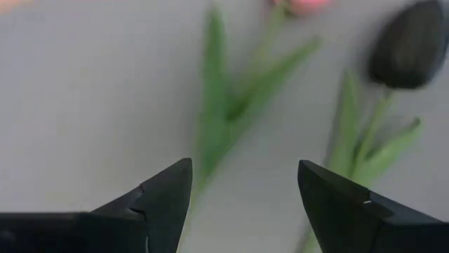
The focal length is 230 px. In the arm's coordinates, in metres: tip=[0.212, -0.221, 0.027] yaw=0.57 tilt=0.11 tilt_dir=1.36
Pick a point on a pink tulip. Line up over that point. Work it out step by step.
Pink tulip: at (297, 10)
Where the gripper would land: (237, 139)
Gap right in the image ≈ 0.032 m
Gap up in the image ≈ 0.077 m
Image right, in the arm's axes = (cos(yaw), sin(yaw)) = (cos(0.57), sin(0.57)) = (0.842, 0.540)
Image up, in the arm's axes = (-sin(yaw), cos(yaw)) = (-0.540, 0.842)
Move = gap right × image right + gap up × image up = 0.032 × (0.842, 0.540) + 0.077 × (-0.540, 0.842) = (-0.015, 0.082) m
New position = tip + move = (0.212, -0.221) + (-0.015, 0.082) = (0.197, -0.139) m
Length of the move = √((-0.015)² + 0.082²) = 0.083 m
Already lined up (within 0.02 m)? 0.083 ≥ 0.02, so no
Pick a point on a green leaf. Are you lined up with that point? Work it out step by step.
Green leaf: at (340, 161)
Where the gripper would land: (237, 139)
Gap right in the image ≈ 0.072 m
Gap up in the image ≈ -0.016 m
Image right, in the arm's axes = (cos(yaw), sin(yaw)) = (cos(0.57), sin(0.57)) = (0.842, 0.540)
Image up, in the arm's axes = (-sin(yaw), cos(yaw)) = (-0.540, 0.842)
Move = gap right × image right + gap up × image up = 0.072 × (0.842, 0.540) + (-0.016) × (-0.540, 0.842) = (0.069, 0.025) m
New position = tip + move = (0.212, -0.221) + (0.069, 0.025) = (0.281, -0.196) m
Length of the move = √(0.069² + 0.025²) = 0.073 m
Lined up (within 0.02 m)? 0.073 ≥ 0.02, so no
